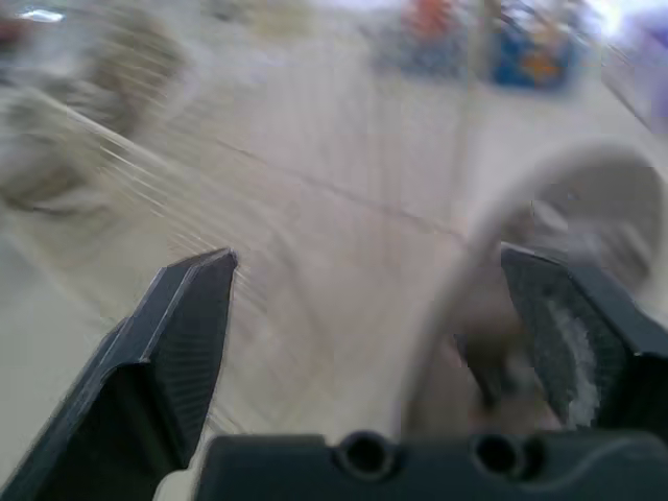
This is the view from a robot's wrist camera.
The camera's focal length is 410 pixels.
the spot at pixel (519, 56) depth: 16.5 in.
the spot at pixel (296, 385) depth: 10.2 in.
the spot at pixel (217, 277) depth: 3.5 in.
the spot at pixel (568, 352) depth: 2.9 in.
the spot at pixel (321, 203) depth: 14.2 in.
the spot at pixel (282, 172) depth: 15.6 in.
